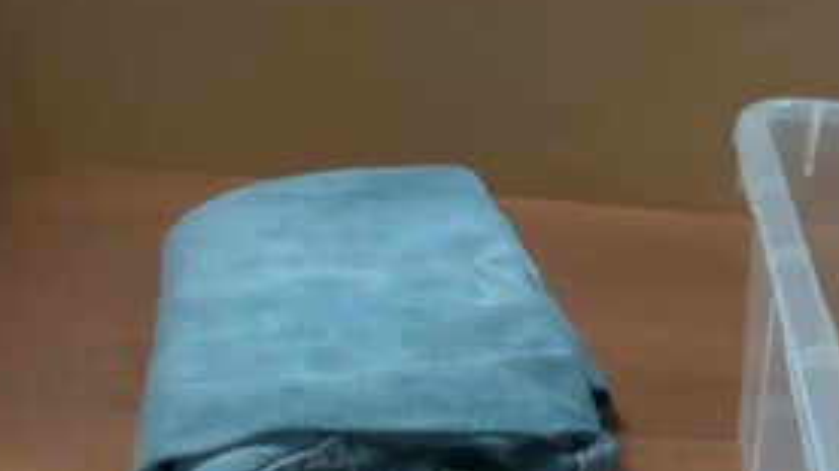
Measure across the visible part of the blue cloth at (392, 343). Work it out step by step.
Physical size ≈ 16.3 cm
Opposite edges: (149, 370), (566, 325)
Apparent size = √((566 - 149)² + (370 - 325)²) = 419 px
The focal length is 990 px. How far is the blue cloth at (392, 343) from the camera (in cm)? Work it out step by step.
Distance from the camera = focal length × physical size / apparent size = 990 × 16.3 / 419 = 38.5 cm
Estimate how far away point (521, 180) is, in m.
0.62
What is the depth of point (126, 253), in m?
0.53
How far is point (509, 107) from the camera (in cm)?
59.5
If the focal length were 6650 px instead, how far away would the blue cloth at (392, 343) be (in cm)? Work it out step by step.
Distance from the camera = focal length × physical size / apparent size = 6650 × 16.3 / 419 = 258.7 cm
